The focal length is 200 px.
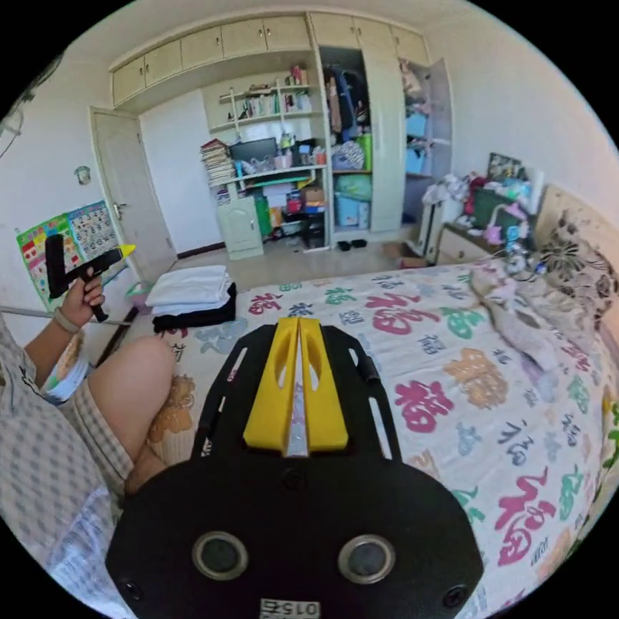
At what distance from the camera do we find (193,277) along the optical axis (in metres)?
0.720

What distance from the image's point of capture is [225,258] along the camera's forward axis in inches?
95.08

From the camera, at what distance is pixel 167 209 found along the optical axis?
86.34 inches

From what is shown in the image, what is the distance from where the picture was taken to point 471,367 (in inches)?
18.09

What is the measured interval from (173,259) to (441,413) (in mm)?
3313

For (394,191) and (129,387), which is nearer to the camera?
(129,387)

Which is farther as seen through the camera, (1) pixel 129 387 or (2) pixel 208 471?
(1) pixel 129 387

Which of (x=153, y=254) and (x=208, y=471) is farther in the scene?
(x=153, y=254)

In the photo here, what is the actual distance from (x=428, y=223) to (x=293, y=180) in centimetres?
143.3

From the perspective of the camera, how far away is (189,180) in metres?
2.055

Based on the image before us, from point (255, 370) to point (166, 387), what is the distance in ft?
1.494

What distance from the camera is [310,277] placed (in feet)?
6.026

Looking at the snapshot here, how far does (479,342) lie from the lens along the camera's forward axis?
20.77 inches

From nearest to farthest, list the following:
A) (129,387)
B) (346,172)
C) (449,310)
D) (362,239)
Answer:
(129,387) → (449,310) → (346,172) → (362,239)

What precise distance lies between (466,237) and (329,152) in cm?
151.4

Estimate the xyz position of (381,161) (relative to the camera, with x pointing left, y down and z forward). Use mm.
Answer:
(-787, -1597, 1781)

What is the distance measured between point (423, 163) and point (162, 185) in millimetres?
3339

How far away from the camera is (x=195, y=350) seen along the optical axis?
568 mm

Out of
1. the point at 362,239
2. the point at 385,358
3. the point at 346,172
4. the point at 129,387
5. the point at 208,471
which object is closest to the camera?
the point at 208,471

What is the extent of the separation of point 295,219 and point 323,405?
108.27 inches

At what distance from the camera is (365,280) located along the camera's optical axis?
0.842 m

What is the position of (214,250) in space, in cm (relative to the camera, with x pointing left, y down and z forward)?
(139.6, -89.3, 272.8)

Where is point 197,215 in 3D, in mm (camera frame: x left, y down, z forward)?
(1538, -1338, 2385)
